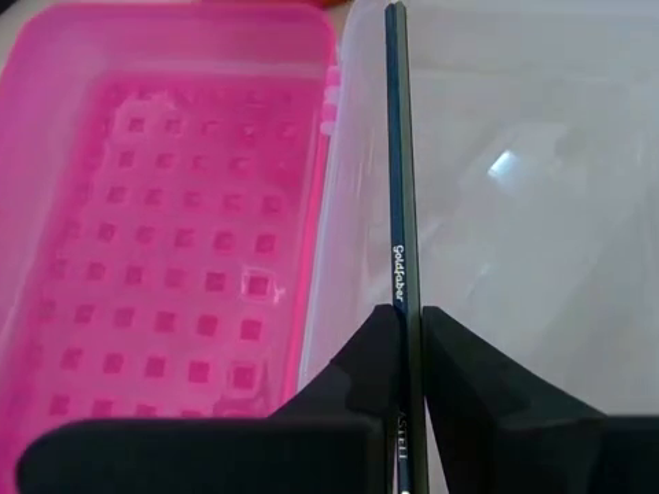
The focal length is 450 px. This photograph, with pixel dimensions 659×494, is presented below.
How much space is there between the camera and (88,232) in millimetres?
191

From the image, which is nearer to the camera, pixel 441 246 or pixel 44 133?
pixel 441 246

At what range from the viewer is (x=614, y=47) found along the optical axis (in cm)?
16.3

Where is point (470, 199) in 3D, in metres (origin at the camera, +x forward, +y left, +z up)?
(0.170, -0.055, 0.019)

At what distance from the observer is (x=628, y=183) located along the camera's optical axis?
16.3 cm

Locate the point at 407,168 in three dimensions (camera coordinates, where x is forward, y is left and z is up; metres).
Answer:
(0.116, -0.021, 0.021)

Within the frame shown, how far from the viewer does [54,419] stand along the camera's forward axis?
0.170m

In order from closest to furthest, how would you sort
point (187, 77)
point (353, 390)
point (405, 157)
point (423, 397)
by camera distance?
point (353, 390) < point (423, 397) < point (405, 157) < point (187, 77)

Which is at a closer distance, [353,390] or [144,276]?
[353,390]

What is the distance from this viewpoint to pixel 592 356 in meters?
0.147

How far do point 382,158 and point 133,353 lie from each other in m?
0.121

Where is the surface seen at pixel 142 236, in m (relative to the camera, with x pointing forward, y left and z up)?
(0.187, 0.075, 0.004)

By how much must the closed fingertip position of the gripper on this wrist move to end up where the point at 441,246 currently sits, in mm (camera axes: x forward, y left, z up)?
(58, -22, 20)

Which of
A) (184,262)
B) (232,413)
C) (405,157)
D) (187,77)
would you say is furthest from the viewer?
(187,77)

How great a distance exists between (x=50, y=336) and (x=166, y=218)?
0.062m

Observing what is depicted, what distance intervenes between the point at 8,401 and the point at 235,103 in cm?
14.4

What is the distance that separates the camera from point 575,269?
0.156m

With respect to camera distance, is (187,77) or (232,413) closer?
(232,413)

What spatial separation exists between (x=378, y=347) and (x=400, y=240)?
0.119ft

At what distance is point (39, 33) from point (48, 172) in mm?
55

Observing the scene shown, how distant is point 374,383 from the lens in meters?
0.067

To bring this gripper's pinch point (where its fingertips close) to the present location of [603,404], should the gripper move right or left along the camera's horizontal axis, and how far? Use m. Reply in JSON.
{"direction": "right", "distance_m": 0.073}

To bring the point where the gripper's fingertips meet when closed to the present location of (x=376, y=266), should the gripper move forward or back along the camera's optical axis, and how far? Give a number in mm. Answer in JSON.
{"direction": "forward", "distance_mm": 58}

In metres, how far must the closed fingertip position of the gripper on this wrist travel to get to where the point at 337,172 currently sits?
0.060

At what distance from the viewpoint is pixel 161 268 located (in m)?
0.182

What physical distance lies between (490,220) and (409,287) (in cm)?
7.8

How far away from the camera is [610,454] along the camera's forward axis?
0.034 metres
